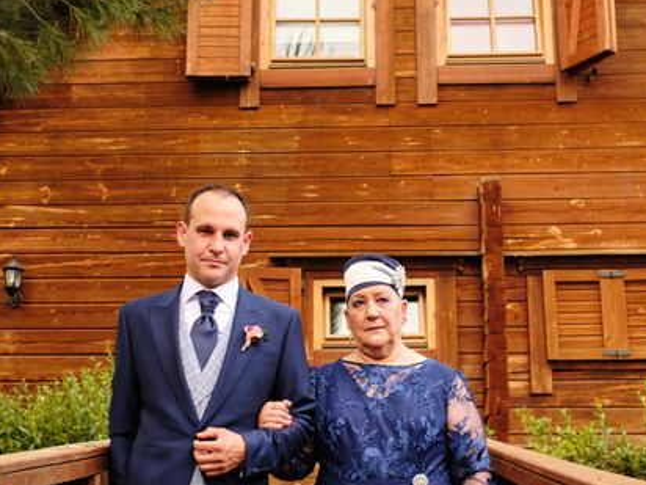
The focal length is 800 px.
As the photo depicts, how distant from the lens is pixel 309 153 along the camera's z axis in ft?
23.2

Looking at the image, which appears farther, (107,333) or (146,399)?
(107,333)

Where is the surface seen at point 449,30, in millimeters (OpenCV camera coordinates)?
(1144, -1921, 7444)

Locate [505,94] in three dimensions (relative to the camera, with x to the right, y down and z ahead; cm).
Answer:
(160, -129, 719)

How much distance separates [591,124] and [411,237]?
1867 mm

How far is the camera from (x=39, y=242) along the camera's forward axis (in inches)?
274

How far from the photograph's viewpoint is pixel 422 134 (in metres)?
7.12

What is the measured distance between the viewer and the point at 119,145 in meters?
7.16

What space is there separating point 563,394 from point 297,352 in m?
4.95

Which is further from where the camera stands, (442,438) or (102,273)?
(102,273)

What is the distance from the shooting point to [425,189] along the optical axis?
699 cm

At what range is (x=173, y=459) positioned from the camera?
202 centimetres

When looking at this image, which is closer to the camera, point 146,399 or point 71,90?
point 146,399

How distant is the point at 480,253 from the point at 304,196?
157cm

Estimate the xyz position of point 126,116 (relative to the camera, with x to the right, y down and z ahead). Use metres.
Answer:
(-1.78, -1.13, 7.23)

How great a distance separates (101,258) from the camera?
6.92m

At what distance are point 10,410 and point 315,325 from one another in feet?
8.76

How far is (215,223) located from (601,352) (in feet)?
17.3

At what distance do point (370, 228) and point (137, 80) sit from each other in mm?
2539

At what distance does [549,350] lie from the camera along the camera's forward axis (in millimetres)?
6694

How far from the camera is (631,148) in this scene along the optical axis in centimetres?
705
